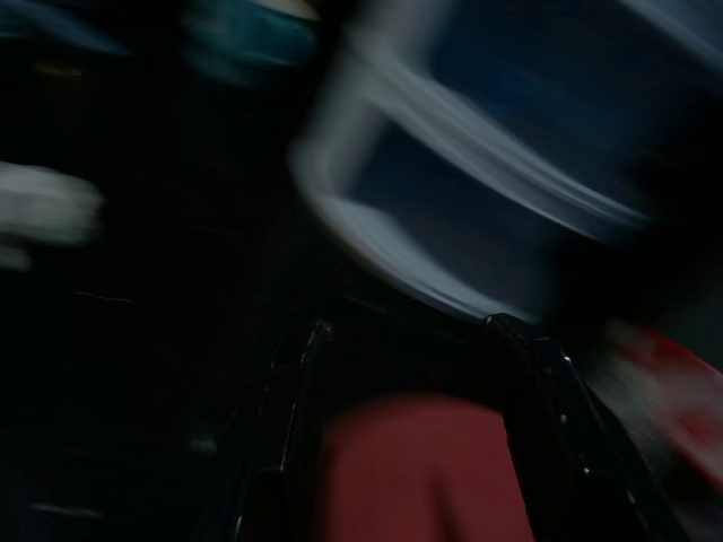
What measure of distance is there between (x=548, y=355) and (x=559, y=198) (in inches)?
11.71

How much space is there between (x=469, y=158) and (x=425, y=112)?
0.047 m

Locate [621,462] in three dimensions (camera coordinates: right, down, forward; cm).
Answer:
(3.6, 2.7, 6.4)

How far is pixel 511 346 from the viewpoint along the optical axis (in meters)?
0.088

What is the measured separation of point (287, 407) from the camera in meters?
0.071

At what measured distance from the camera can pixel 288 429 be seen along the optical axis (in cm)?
6.8

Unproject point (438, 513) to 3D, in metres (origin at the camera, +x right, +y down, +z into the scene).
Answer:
(0.024, 0.081, 0.153)

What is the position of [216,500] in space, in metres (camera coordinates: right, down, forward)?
(-0.019, 0.030, 0.059)

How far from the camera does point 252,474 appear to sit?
63 mm

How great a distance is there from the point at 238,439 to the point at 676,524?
60 millimetres

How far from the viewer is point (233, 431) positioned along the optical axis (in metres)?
0.070

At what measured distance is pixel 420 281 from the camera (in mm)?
374

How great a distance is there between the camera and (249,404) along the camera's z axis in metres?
0.074

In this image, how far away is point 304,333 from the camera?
0.095 m

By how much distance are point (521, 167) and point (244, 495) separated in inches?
12.64

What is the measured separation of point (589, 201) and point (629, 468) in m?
0.325

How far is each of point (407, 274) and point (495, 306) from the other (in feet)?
0.283

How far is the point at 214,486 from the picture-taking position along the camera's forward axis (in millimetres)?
61
